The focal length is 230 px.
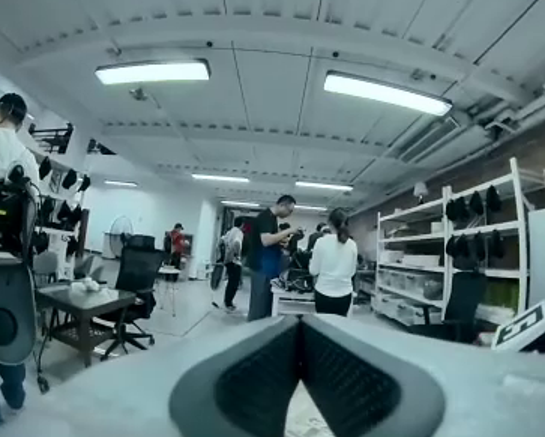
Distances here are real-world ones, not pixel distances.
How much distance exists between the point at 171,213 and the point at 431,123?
190.56 inches

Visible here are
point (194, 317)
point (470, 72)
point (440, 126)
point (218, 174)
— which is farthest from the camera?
point (218, 174)

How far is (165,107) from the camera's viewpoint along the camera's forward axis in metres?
2.733

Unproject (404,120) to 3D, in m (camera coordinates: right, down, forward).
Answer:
(1.677, -1.227, 2.427)

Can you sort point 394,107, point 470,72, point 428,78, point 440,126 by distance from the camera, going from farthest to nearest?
point 394,107
point 440,126
point 428,78
point 470,72

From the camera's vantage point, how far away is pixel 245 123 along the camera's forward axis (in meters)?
3.032

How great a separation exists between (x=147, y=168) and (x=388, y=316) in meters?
5.278

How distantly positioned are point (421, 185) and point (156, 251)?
11.780 feet

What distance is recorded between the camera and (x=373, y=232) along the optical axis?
173.64 inches

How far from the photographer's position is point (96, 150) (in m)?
4.611

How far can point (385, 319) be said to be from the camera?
3.352m

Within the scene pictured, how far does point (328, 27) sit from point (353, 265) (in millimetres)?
1924

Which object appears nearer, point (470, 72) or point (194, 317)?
point (470, 72)

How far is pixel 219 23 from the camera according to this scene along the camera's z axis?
134.1 centimetres

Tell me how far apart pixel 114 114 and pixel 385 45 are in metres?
3.718

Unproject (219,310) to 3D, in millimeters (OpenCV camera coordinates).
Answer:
(-863, 1502, 3579)

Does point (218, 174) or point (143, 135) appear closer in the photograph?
point (143, 135)

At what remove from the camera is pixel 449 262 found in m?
2.096

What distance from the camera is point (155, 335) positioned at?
228.8 cm

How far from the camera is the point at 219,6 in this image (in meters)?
1.273

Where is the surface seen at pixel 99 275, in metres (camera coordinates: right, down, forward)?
(-1.661, 0.576, 1.902)

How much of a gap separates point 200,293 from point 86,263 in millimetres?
2655

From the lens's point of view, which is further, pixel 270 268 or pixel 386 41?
pixel 270 268
